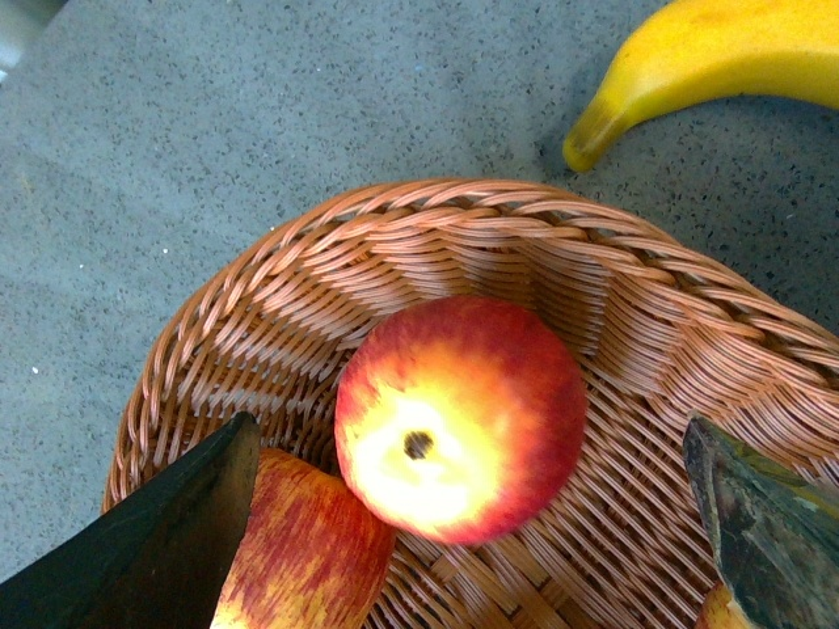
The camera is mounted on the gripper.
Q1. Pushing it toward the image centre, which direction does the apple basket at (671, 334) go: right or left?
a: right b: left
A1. b: left

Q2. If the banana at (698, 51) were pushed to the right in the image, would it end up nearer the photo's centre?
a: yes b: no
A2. b: no

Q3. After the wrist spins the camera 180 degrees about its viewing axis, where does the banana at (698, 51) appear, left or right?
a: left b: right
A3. a: left

